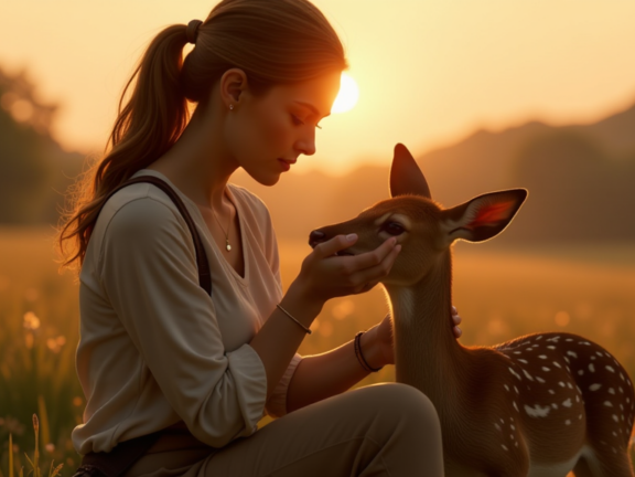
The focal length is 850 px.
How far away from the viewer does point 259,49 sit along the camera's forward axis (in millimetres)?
3187

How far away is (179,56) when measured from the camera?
350cm

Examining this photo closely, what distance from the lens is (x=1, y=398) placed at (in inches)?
205

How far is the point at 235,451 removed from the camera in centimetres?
292

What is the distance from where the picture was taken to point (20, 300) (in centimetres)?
833

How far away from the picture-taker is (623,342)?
8.85 meters

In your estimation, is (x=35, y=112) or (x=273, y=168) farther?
(x=35, y=112)

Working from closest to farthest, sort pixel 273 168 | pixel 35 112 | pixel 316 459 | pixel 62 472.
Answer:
1. pixel 316 459
2. pixel 273 168
3. pixel 62 472
4. pixel 35 112

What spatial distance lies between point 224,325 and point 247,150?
26.6 inches

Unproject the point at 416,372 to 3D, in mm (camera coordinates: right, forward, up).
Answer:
(392, 3373, -532)

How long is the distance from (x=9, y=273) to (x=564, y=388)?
11492mm

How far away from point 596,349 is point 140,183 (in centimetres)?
230

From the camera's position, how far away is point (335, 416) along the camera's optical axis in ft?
9.33

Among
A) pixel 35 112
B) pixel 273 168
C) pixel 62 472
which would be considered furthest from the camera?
pixel 35 112

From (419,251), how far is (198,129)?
100cm

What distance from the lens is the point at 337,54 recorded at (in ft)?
11.0

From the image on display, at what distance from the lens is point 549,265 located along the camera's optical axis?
33891 mm

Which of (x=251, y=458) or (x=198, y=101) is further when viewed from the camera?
(x=198, y=101)

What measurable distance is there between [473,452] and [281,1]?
1.87 metres

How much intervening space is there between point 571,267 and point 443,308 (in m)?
30.3

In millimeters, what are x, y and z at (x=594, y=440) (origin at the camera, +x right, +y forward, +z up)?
(1239, 3782, -899)

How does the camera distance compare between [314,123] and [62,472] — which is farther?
[62,472]

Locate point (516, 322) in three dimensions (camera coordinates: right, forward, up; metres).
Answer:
(2.40, 10.24, -1.02)
